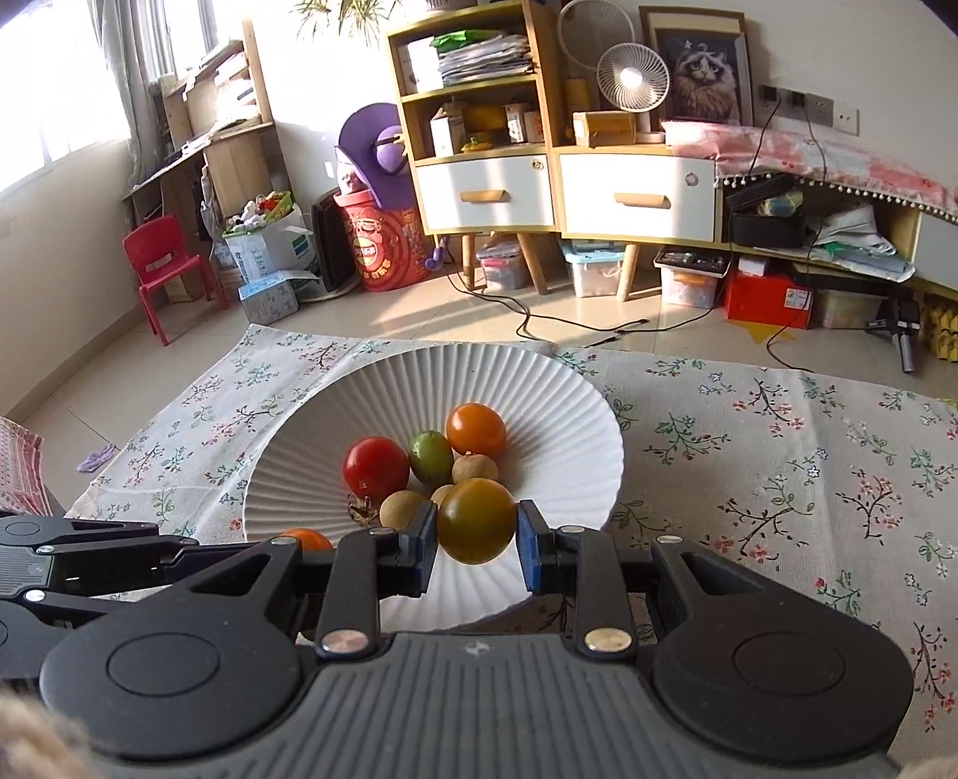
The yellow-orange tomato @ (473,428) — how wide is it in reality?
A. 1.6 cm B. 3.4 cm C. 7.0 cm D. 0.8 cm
B.
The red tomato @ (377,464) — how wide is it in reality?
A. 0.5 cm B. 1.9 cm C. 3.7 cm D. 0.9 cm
C.
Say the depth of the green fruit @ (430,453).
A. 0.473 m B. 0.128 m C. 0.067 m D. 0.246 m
D.
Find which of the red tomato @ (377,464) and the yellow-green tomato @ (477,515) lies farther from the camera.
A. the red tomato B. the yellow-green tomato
A.
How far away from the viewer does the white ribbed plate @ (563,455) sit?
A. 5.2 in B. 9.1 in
B.
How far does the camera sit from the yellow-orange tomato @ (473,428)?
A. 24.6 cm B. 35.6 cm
A.
